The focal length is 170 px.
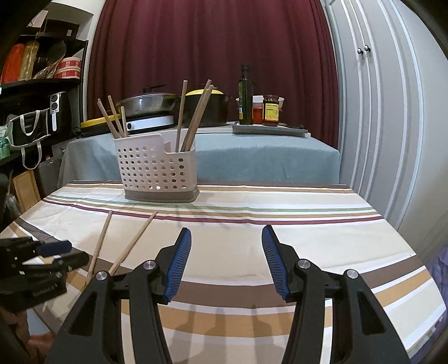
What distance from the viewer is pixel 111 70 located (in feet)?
2.76

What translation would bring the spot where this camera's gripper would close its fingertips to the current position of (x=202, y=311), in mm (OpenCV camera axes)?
(-25, 84, 8)

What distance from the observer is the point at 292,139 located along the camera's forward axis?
56.1 cm

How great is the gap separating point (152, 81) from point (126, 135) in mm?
898

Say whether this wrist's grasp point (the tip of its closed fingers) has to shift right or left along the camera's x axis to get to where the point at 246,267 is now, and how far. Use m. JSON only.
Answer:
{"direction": "right", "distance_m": 0.022}

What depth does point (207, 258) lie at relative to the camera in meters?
0.21

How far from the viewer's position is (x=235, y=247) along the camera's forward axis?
0.747 ft

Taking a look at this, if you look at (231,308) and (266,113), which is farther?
(266,113)

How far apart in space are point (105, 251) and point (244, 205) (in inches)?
10.48

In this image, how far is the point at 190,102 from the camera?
25.39 inches

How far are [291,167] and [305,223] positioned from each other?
0.30 m

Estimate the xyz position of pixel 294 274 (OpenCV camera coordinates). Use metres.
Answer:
(0.032, 0.040, 0.068)

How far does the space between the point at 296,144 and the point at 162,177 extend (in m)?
0.43

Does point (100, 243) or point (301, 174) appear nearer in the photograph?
point (100, 243)

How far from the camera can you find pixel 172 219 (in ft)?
0.96

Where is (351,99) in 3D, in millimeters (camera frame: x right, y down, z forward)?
(726, -523, 695)

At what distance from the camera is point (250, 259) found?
0.21 m

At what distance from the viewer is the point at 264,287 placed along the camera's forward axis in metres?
0.16

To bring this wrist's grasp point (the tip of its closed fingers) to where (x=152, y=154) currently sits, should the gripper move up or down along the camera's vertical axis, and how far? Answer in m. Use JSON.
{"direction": "up", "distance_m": 0.104}

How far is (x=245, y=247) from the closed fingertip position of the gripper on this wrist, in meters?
0.11

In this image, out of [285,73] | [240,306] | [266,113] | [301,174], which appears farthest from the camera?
[285,73]

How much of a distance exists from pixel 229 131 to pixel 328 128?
1.952 ft

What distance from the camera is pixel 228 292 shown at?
6.33 inches

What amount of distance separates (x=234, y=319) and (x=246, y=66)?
771mm

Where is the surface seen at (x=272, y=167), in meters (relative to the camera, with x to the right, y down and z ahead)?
(0.148, -0.071, 0.544)

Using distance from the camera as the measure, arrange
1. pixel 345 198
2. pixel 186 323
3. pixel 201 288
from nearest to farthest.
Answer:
pixel 186 323
pixel 201 288
pixel 345 198

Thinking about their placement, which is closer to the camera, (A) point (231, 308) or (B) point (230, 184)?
(A) point (231, 308)
